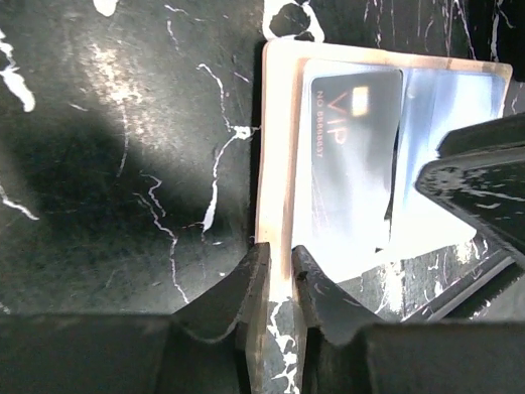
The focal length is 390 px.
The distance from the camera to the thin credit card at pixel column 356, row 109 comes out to 158 millimeters.
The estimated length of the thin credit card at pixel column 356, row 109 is 73 millimeters.
